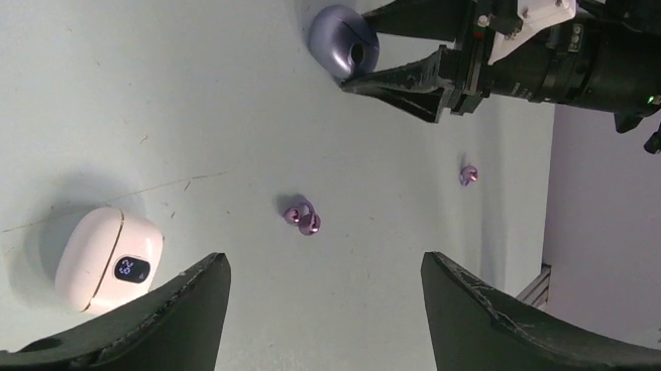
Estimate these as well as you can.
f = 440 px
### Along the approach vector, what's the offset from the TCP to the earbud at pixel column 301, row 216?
Roughly 12.3 centimetres

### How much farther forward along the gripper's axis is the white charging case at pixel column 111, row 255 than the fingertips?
Roughly 3.6 centimetres

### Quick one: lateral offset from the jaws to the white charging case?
Left by 10.5 centimetres

